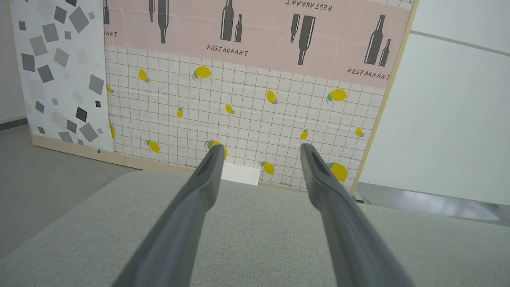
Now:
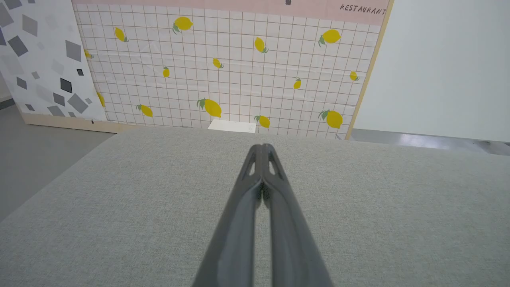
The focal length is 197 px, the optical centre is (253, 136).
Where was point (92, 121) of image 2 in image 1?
[99, 150]
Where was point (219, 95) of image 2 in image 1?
[227, 138]
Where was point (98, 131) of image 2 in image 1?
[102, 161]
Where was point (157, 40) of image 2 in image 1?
[176, 84]
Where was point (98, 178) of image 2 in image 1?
[102, 227]
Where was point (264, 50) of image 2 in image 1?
[275, 101]
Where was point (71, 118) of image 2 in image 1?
[78, 145]
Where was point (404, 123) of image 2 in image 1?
[409, 180]
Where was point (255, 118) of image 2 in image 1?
[260, 163]
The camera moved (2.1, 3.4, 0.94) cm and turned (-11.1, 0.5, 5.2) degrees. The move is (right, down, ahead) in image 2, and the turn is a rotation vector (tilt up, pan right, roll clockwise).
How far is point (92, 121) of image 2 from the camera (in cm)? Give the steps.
Same point in image 1: (99, 150)
Lens distortion: small
Corrected for the turn = (99, 150) rotated by (11.1, -0.5, -5.2) degrees = (97, 126)
Parallax in x = 97 - 92 = 5 px, too small to triangulate
Depth ≈ 105.8 cm
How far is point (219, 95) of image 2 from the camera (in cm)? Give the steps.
Same point in image 1: (227, 138)
Lens distortion: small
Corrected for the turn = (227, 138) rotated by (11.1, -0.5, -5.2) degrees = (223, 102)
Parallax in y = 102 - 95 = 7 px, too small to triangulate
Depth ≈ 93.5 cm
